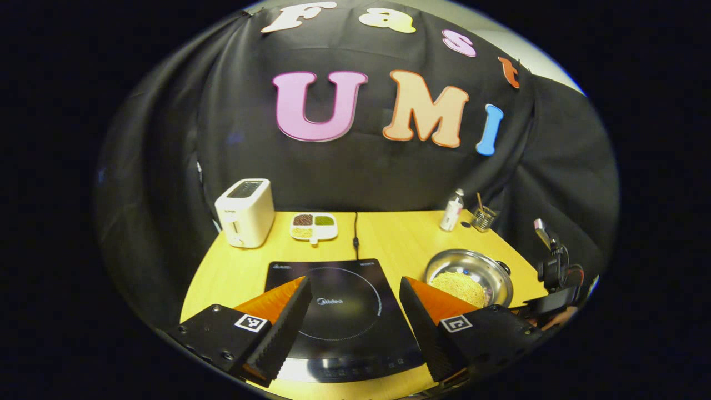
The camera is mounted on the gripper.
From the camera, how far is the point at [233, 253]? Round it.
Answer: That's 41 centimeters.
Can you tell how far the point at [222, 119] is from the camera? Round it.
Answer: It's roughly 45 centimeters from the lens.
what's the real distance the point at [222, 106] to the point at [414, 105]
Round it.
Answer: Roughly 70 centimeters.
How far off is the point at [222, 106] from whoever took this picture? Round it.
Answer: 42 centimeters, roughly.
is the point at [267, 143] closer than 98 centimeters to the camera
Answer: yes
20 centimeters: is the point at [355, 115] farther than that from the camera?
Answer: yes
